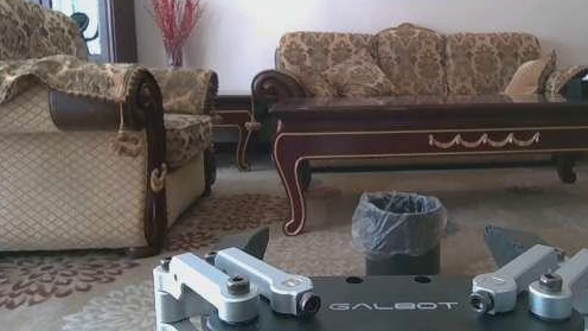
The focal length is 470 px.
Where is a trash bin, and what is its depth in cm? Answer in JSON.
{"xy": [397, 228], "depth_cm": 123.8}
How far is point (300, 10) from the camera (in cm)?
379.2
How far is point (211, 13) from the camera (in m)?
3.739
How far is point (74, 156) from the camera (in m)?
1.534
